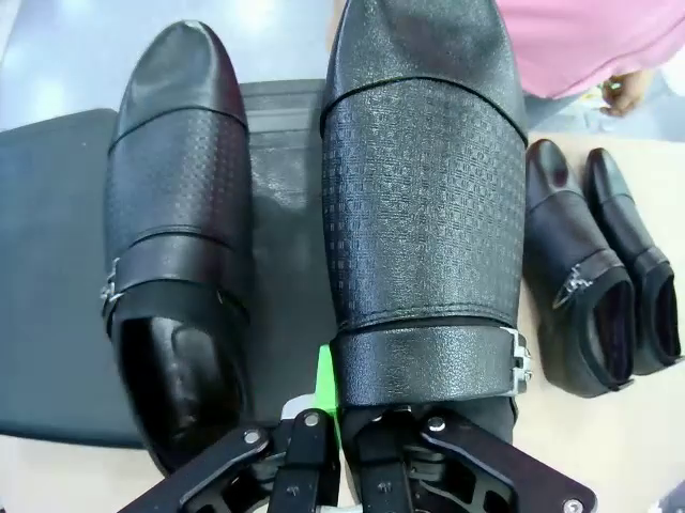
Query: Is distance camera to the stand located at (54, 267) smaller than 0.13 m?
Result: nope
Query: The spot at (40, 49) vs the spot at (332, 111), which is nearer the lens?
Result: the spot at (332, 111)
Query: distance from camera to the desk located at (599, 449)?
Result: 0.383 m
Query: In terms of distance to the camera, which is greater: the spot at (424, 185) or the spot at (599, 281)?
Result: the spot at (599, 281)
